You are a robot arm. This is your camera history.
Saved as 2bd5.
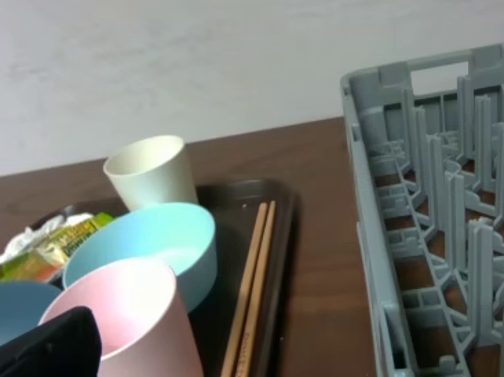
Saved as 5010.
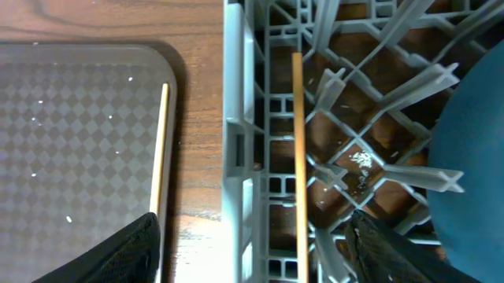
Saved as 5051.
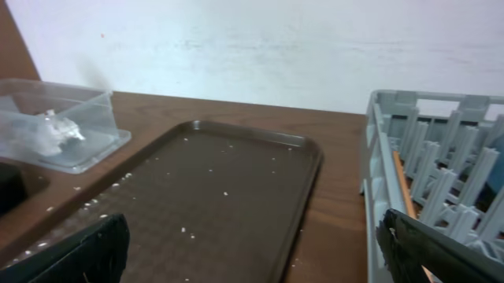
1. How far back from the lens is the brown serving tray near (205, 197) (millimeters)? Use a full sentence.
The z-distance from the camera to the brown serving tray near (205, 197) is 360 millimeters.
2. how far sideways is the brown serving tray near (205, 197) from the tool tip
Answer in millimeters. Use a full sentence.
The lateral move that lines the hand up with the brown serving tray near (205, 197) is 63 millimeters left.
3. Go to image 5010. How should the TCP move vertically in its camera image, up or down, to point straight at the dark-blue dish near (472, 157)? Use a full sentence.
To face the dark-blue dish near (472, 157) head-on, the arm should shift in its camera frame up.
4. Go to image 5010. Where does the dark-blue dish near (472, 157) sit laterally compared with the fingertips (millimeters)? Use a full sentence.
Laterally, the dark-blue dish near (472, 157) lies away from the gripper tips by 112 millimeters right.
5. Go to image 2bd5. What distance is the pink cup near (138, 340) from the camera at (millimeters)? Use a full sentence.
The depth at the pink cup near (138, 340) is 214 millimeters.
